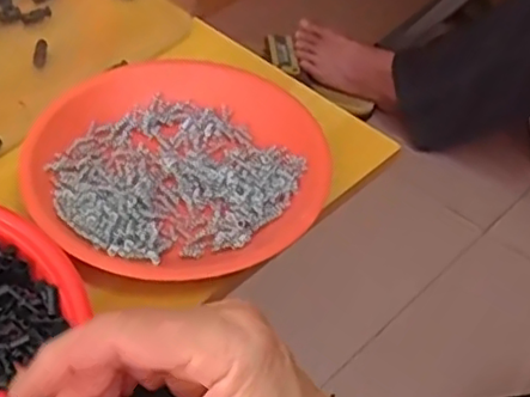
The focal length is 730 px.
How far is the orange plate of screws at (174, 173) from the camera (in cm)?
47.6
